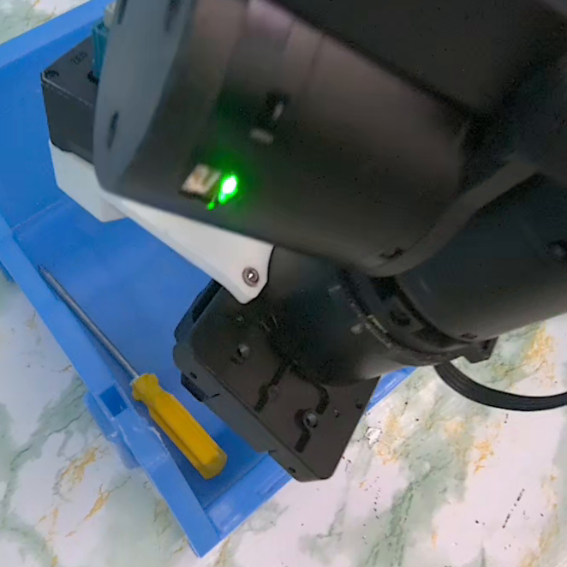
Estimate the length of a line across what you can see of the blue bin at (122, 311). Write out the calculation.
Physical size ~ 24.6 cm
Edges: (2, 45), (224, 537)
Size in pixels = sqrt((224 - 2)**2 + (537 - 45)**2) = 540 px
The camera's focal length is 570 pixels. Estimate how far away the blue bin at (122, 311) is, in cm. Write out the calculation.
Distance from the camera = focal length * physical size / size in pixels = 570 * 24.6 / 540 = 26.0 cm
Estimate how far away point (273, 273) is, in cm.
18.1
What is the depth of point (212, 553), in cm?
32.3
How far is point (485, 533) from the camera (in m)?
0.345
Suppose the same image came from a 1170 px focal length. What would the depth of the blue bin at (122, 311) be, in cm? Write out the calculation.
Distance from the camera = focal length * physical size / size in pixels = 1170 * 24.6 / 540 = 53.3 cm
